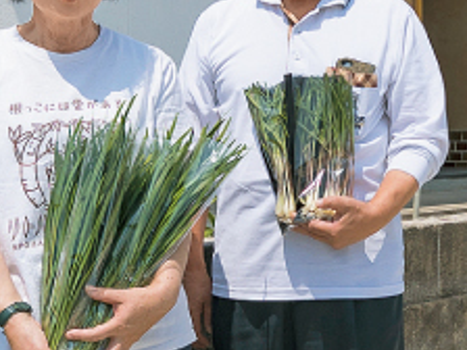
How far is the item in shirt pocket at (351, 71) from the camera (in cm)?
269.3
